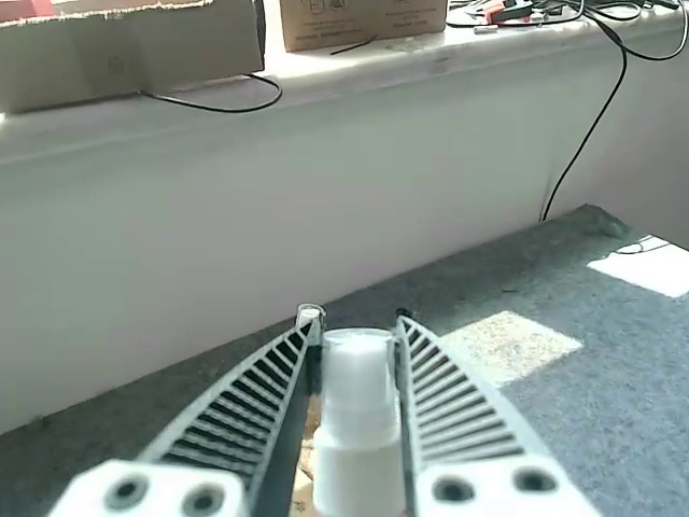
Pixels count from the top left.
Between the point at (452, 445) and the point at (89, 168), the one more in the foreground is the point at (452, 445).
Between the point at (18, 242) and the point at (448, 217), the one that comes first in depth is the point at (18, 242).
The depth of the point at (403, 206) is 55.5 centimetres.
The point at (208, 419) lies at roughly 9.4 centimetres from the camera.
In this image, the depth of the point at (317, 301) is roughly 55.5 centimetres.
The point at (317, 301) lies at a distance from the point at (18, 242) of about 29.0 centimetres.
